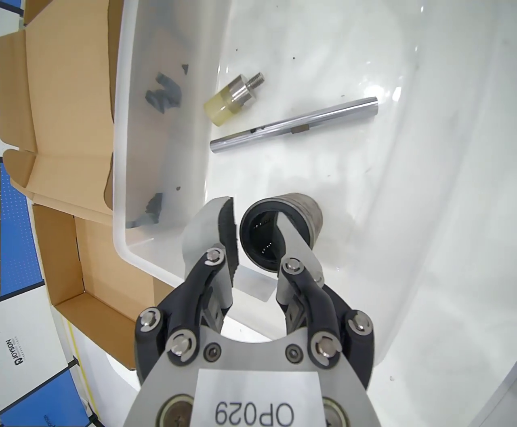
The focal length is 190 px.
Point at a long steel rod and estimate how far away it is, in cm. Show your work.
Pixel: (294, 125)
Opposite edges: (210, 144), (378, 105)
Size in pixels = √((378 - 210)² + (144 - 105)²) = 172 px
Physical size ≈ 15.1 cm
Depth = focal length × physical size / size in pixels = 190 × 15.1 / 172 = 16.7 cm
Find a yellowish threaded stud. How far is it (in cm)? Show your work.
Pixel: (233, 99)
Opposite edges: (209, 117), (262, 74)
Size in pixels = √((262 - 209)² + (117 - 74)²) = 68 px
Physical size ≈ 6.4 cm
Depth = focal length × physical size / size in pixels = 190 × 6.4 / 68 = 17.9 cm
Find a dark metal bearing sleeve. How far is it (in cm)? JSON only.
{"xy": [299, 214], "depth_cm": 12.4}
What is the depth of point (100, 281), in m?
0.363
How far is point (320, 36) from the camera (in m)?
0.153
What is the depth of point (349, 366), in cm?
5.6
